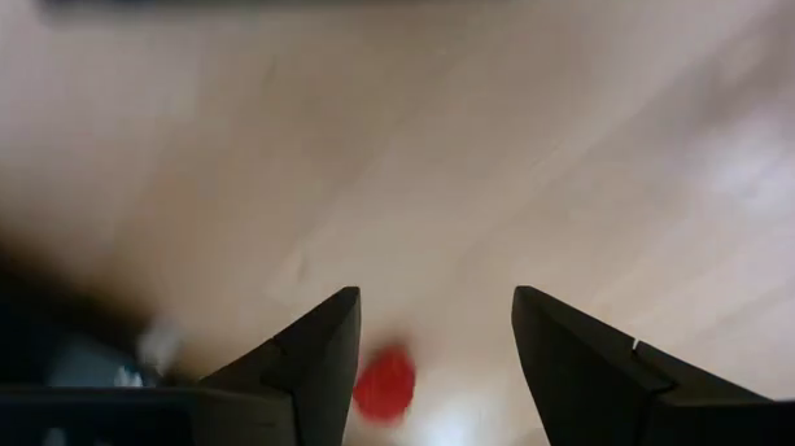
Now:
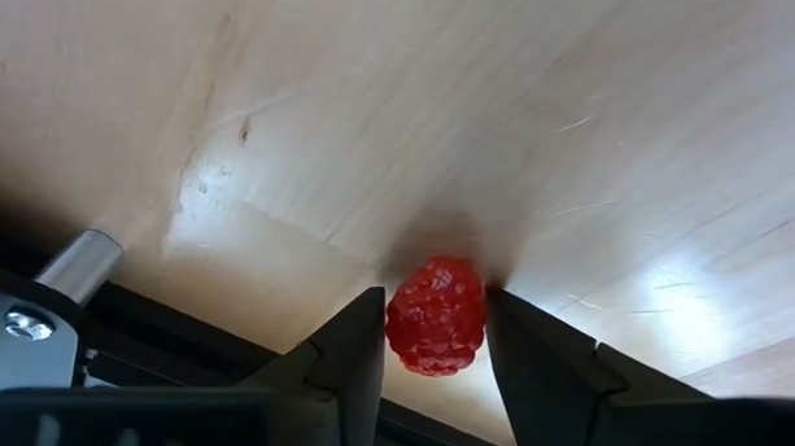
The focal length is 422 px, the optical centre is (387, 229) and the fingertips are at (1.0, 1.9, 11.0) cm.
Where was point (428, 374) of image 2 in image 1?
[378, 420]
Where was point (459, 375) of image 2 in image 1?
[402, 423]
